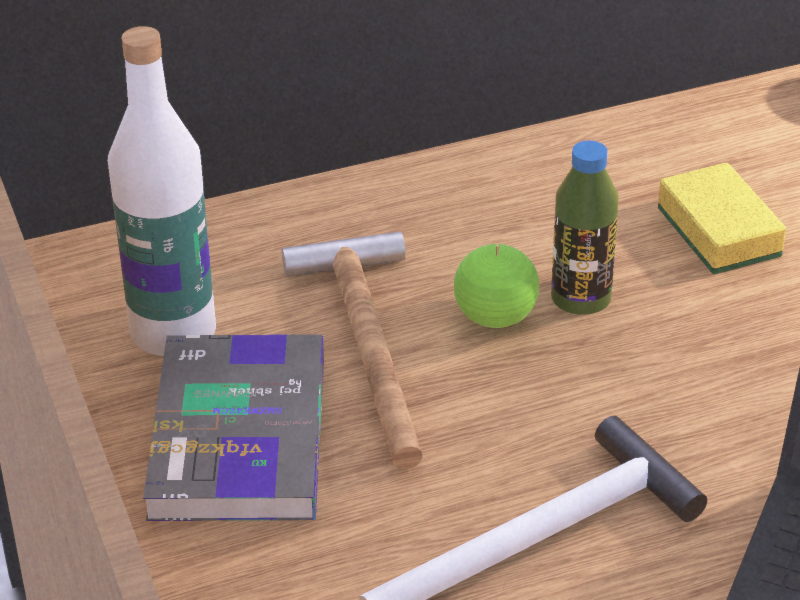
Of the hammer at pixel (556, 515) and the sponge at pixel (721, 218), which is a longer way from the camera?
the sponge
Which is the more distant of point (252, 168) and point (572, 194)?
point (252, 168)
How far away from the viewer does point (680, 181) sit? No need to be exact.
1.9 metres
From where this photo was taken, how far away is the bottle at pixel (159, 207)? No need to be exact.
1.6 metres
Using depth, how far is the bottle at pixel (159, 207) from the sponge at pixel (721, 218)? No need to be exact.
0.5 metres
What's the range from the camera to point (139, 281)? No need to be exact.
1.7 metres
